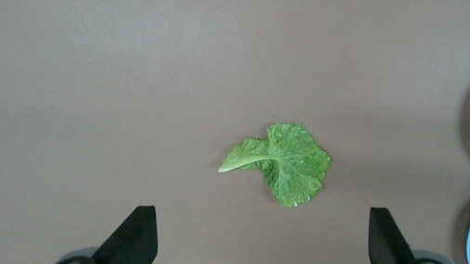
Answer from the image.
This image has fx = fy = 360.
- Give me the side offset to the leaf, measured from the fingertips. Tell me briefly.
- Around 23mm right.
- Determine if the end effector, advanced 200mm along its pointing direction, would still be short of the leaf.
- Yes
